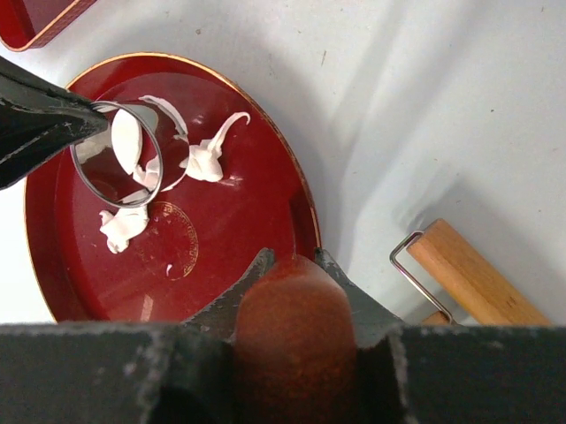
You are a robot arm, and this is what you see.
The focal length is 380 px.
(1) How far is it from the surface at (475, 50) over to the surface at (433, 40), in centimetres? Digits only.
Solution: 2.5
(2) Camera-wise, the surface at (143, 30) or the surface at (475, 50), which is closer?
Solution: surface at (475, 50)
(3) What is the true 3D distance from the surface at (143, 30) to the surface at (309, 38), in centimetres? Digits only.
Solution: 14.7
(4) the surface at (433, 40) or the surface at (186, 277) nearer to camera
Solution: surface at (433, 40)
(5) Find the distance between the surface at (442, 160) and the camera. Answer in centimetres. Digits only.
Solution: 23.5
